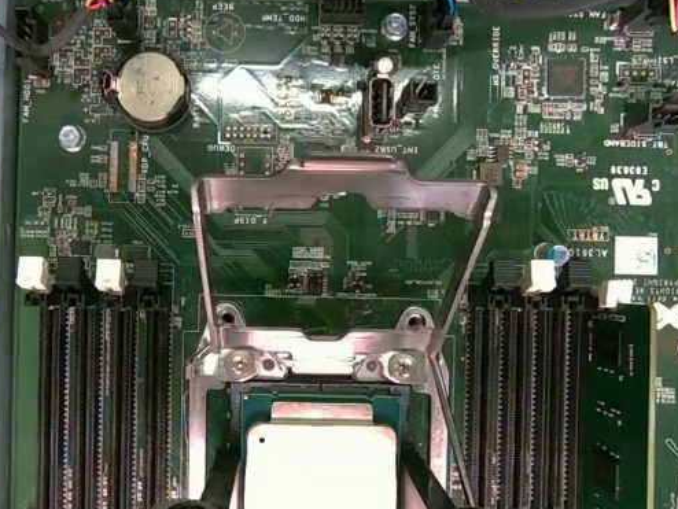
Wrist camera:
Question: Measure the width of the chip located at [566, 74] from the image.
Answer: About 0.011 metres

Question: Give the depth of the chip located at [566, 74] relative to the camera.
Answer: About 0.161 metres

